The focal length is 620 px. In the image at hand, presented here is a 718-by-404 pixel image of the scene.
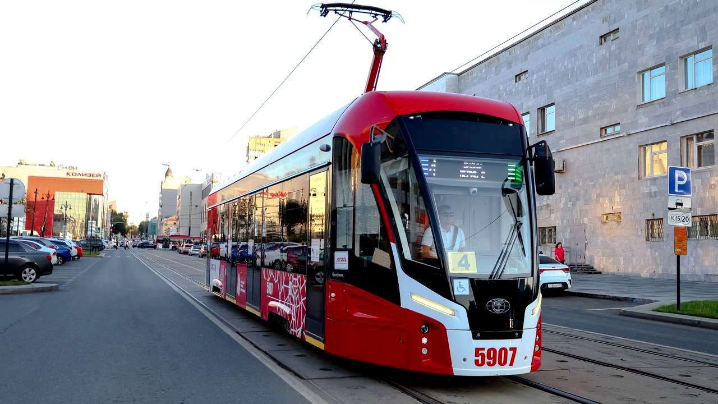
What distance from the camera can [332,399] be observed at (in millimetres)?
5836

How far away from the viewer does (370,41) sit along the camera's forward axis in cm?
1368

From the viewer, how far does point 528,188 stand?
21.7 feet

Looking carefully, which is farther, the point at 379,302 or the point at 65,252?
the point at 65,252

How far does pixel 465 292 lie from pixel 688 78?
80.6ft

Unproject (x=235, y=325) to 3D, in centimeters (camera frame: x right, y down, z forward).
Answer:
(-221, 222, 1118)

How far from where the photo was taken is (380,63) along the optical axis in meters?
12.7

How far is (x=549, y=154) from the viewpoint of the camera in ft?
22.7

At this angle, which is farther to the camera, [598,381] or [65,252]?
[65,252]

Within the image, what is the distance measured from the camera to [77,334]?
9.77 metres

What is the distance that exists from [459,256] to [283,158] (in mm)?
4496

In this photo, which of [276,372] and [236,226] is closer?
[276,372]

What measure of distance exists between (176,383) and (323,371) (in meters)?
1.64

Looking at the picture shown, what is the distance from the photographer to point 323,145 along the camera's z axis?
791cm

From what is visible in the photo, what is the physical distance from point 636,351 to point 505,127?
14.2 feet

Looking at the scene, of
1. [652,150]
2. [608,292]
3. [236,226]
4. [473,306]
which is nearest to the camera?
[473,306]

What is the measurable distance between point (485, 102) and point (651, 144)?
77.9ft

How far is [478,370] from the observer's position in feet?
19.2

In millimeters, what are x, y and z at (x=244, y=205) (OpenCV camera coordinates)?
(-2218, 60, 12055)

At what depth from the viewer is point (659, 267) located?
26.7 m

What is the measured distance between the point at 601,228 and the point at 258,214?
23.7 m

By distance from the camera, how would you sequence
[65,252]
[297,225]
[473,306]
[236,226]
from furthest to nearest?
[65,252] > [236,226] > [297,225] > [473,306]

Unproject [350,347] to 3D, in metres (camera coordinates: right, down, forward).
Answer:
(-0.09, 1.57, 6.72)
